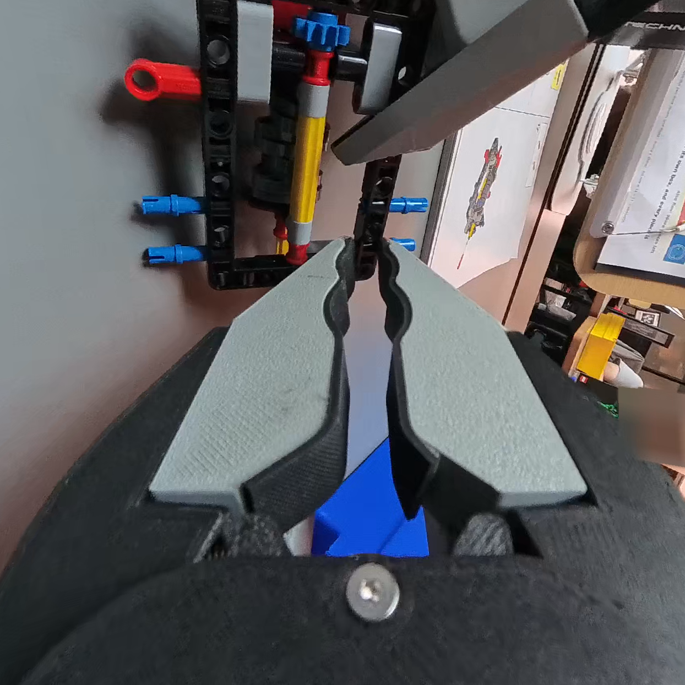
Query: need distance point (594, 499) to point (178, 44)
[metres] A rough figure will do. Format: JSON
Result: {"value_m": 0.14}
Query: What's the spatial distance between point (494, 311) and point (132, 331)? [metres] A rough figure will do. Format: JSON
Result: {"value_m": 0.42}
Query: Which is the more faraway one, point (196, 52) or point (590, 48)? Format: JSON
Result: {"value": "point (590, 48)"}
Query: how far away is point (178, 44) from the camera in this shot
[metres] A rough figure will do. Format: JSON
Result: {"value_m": 0.11}
